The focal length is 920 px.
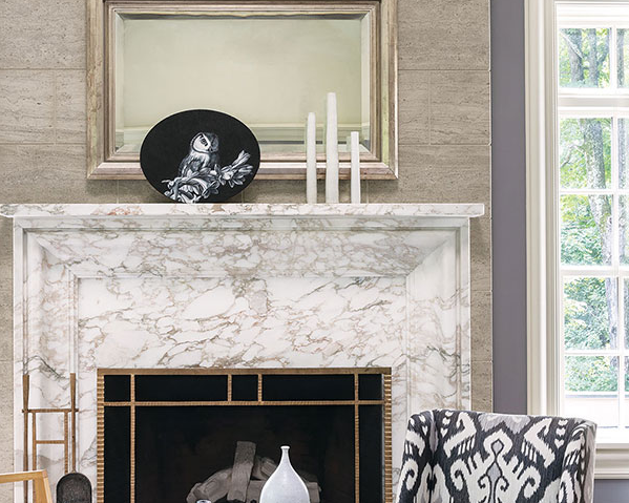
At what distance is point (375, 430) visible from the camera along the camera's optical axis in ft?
12.2

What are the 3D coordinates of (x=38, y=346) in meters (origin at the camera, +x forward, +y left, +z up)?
(3.54, 1.08, -0.37)

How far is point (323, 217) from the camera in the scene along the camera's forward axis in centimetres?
351

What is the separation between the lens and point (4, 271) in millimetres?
3622

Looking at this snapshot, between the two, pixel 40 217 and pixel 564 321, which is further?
pixel 564 321

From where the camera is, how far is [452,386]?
12.0ft

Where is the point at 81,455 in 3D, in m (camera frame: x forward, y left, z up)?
(3.57, 0.92, -0.80)

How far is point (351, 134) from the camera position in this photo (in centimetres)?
359

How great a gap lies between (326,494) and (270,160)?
4.47 ft

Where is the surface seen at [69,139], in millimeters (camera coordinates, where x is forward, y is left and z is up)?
(3651, 984, 452)

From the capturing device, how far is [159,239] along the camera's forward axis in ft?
11.7

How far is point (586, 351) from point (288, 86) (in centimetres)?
173

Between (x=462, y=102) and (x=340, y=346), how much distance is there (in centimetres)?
111

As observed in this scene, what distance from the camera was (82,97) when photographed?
12.0 feet

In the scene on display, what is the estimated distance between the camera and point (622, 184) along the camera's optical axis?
13.4 ft

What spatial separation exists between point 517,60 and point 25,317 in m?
2.27

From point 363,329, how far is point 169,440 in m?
0.90

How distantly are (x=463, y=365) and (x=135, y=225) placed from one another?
139cm

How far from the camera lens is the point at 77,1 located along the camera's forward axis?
3.66 meters
